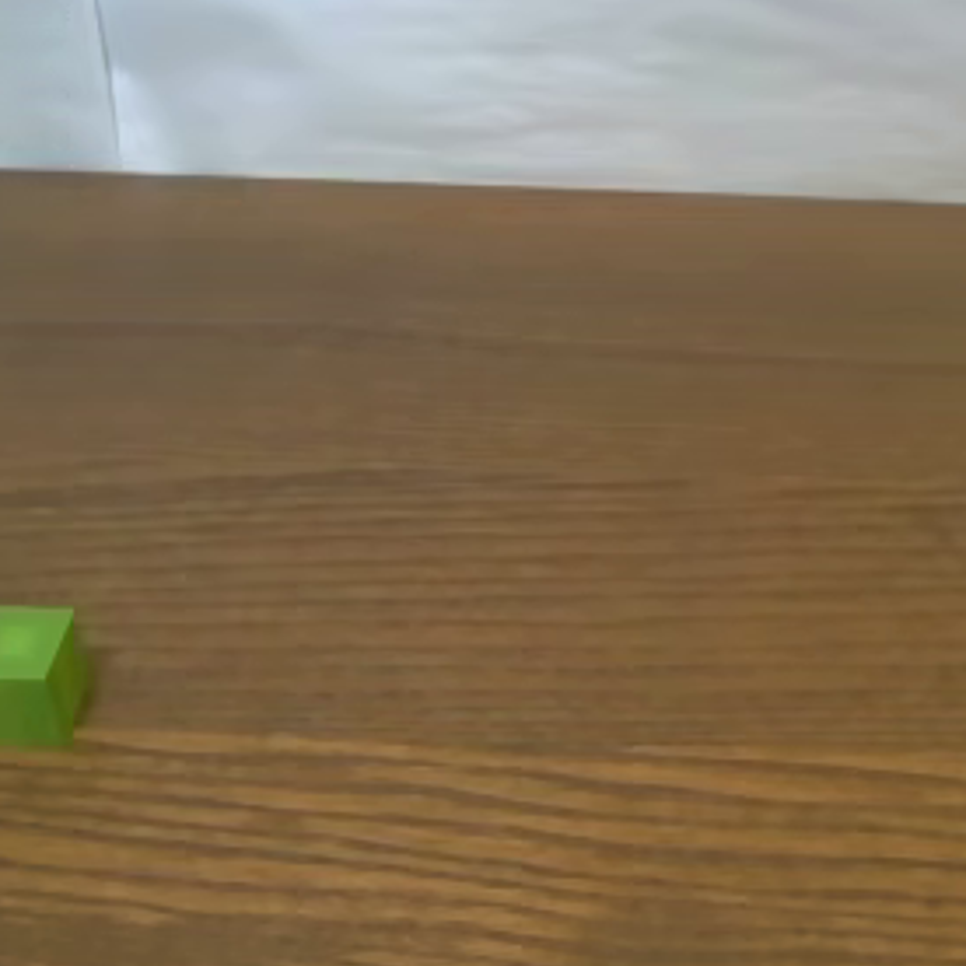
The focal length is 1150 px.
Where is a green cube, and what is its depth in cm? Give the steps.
Pixel: (19, 663)
Opposite edges: (14, 742), (21, 606)
Size in the image = √((21 − 14)² + (742 − 606)²) = 136 px
Real size ≈ 3.6 cm
Depth = focal length × real size ÷ size in the image = 1150 × 3.6 ÷ 136 = 30.4 cm
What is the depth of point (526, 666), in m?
0.336
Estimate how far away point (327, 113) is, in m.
0.614
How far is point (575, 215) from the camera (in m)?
0.600
